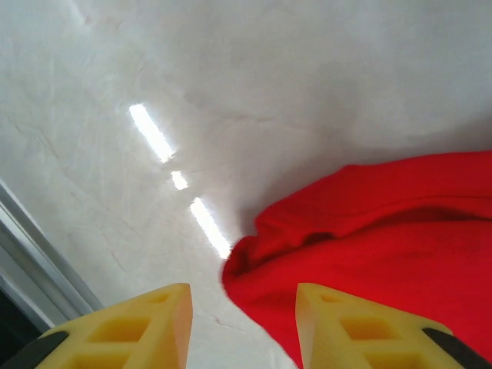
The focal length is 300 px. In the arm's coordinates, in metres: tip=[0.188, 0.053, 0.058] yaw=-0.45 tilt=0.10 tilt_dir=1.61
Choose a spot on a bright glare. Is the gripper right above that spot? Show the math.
Bright glare: pixel (142, 119)
Spot straight below the gripper: (248, 225)
Error right in the image ≈ -0.043 m
Error up in the image ≈ 0.047 m
Image right, in the arm's axes = (cos(yaw), sin(yaw)) = (cos(-0.45), sin(-0.45)) = (0.900, -0.435)
Image up, in the arm's axes = (-sin(yaw), cos(yaw)) = (0.435, 0.900)
Move = error right × image right + error up × image up = -0.043 × (0.900, -0.435) + 0.047 × (0.435, 0.900) = (-0.018, 0.061) m
Goal = tip + move = (0.188, 0.053) + (-0.018, 0.061) = (0.170, 0.114) m
Distance to move = √((-0.018)² + 0.061²) = 0.064 m
Lined up (within 0.02 m)? 0.064 ≥ 0.02, so no
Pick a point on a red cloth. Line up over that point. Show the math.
Red cloth: pixel (395, 234)
Spot straight below the gripper: (248, 225)
Error right in the image ≈ 0.059 m
Error up in the image ≈ 0.004 m
Image right, in the arm's axes = (cos(yaw), sin(yaw)) = (cos(-0.45), sin(-0.45)) = (0.900, -0.435)
Image up, in the arm's axes = (-sin(yaw), cos(yaw)) = (0.435, 0.900)
Move = error right × image right + error up × image up = 0.059 × (0.900, -0.435) + 0.004 × (0.435, 0.900) = (0.055, -0.022) m
Goal = tip + move = (0.188, 0.053) + (0.055, -0.022) = (0.243, 0.031) m
Distance to move = √(0.055² + (-0.022)²) = 0.059 m
Lined up to begin with (within 0.02 m)? 0.059 ≥ 0.02, so no
